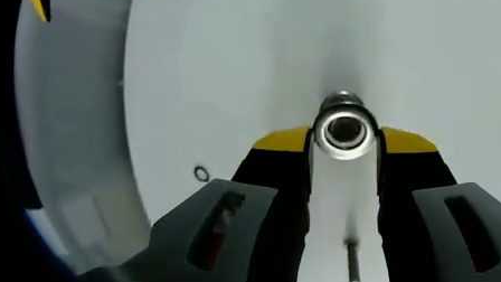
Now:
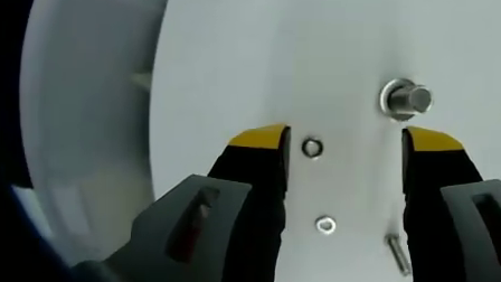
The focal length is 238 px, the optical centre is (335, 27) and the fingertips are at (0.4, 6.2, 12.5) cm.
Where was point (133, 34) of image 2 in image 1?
[104, 49]
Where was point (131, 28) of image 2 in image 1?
[100, 46]
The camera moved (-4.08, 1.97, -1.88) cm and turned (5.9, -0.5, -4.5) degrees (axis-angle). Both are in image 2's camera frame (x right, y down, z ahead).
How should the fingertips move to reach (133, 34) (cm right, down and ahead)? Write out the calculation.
In image 1: (104, 49)
Lens distortion: too large to triangulate
Depth: about 20.3 cm
Right of the camera: about -23.5 cm
Down from the camera: about 0.7 cm
Offset = (right, down, depth) - fingertips = (-23.5, 0.7, 20.3) - (0.4, 6.2, 12.5) = (-23.9, -5.5, 7.8) cm
If I closed now, would that point be between the fingertips? no
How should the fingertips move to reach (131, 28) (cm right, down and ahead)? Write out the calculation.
In image 1: (100, 46)
Lens distortion: too large to triangulate
Depth: about 19.9 cm
Right of the camera: about -23.4 cm
Down from the camera: about 0.1 cm
Offset = (right, down, depth) - fingertips = (-23.4, 0.1, 19.9) - (0.4, 6.2, 12.5) = (-23.8, -6.1, 7.4) cm
If I closed now, would that point be between the fingertips? no
